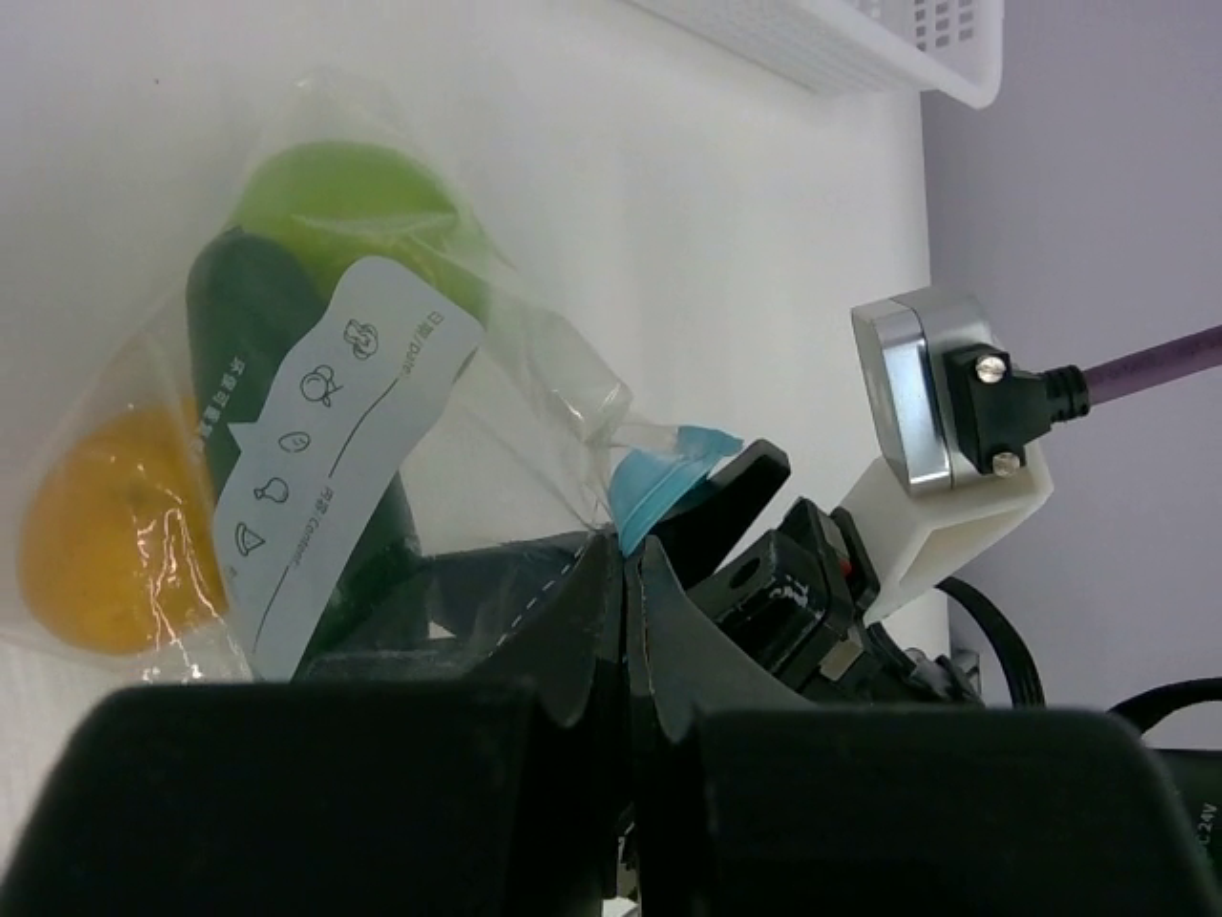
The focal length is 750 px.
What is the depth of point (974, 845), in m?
0.030
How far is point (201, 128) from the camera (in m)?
0.254
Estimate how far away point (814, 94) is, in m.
0.509
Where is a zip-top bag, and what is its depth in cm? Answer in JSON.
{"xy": [382, 383], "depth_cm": 18.7}
